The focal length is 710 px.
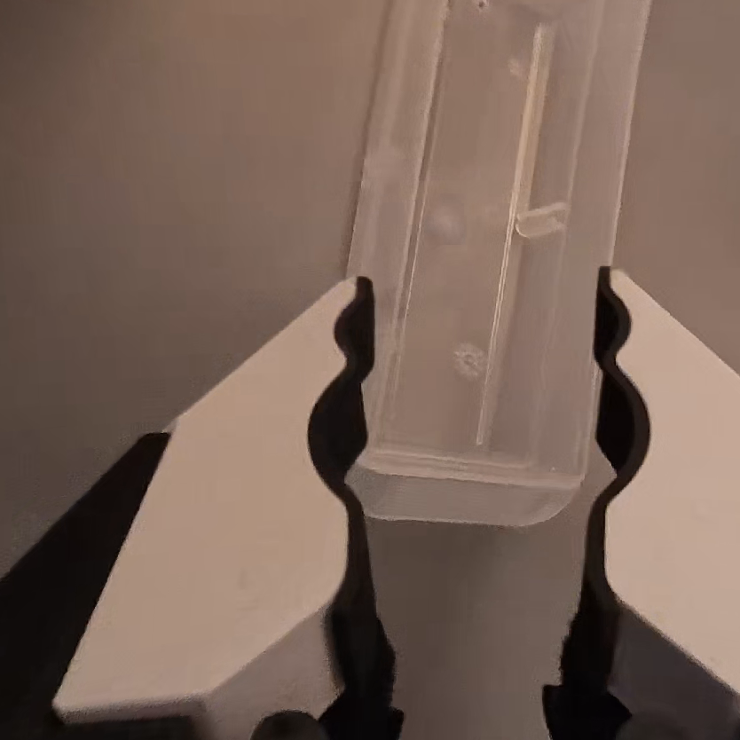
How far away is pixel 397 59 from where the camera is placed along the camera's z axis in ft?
0.571

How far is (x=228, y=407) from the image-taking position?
0.102 meters

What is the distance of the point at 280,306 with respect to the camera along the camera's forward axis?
0.178m

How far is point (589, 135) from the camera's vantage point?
17.6cm

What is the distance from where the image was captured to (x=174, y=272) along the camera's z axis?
17.0 cm

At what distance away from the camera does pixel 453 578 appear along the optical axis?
19.7cm

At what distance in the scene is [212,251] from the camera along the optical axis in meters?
0.173

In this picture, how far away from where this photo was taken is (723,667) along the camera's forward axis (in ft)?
0.200
